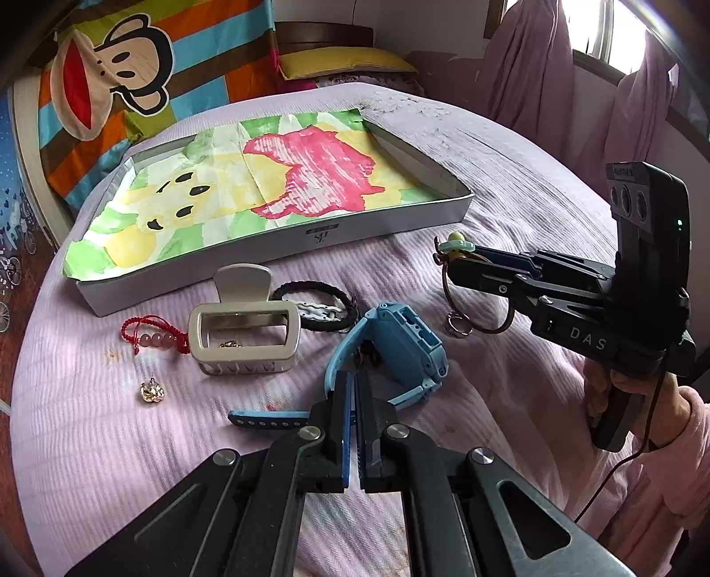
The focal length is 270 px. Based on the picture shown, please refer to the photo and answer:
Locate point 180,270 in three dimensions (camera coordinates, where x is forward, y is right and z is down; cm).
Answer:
(14.7, -10.7, -2.5)

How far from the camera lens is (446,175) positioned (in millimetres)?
259

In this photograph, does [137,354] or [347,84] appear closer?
[137,354]

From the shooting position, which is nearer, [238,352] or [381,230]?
[238,352]

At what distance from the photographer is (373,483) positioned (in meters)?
0.064

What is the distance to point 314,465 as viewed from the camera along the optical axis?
69 millimetres

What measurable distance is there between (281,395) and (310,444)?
6.5cm

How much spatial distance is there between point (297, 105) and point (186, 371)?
1.604 ft

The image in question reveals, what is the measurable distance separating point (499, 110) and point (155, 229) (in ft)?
4.019

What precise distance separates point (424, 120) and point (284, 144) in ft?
0.870

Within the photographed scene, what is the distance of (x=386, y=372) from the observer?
0.500 feet

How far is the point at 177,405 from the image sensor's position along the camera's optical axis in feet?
0.392

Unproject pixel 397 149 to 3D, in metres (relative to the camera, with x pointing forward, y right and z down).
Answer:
(0.309, 0.060, -0.209)

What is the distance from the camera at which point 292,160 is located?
0.287 metres

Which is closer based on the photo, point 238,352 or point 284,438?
point 284,438

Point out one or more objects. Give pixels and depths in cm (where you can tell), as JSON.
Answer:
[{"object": "black hair tie", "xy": [324, 298]}, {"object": "lilac bedspread", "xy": [510, 187], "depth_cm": 28.3}, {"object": "blue watch", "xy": [400, 346], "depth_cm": 14.2}, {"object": "small gold charm", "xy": [152, 392], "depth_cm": 11.5}, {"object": "red string bracelet", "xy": [151, 337]}, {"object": "shallow grey box", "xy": [284, 240], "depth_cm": 17.2}]

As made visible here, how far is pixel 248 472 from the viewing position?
6.4 centimetres

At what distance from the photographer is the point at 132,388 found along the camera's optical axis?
0.374 ft
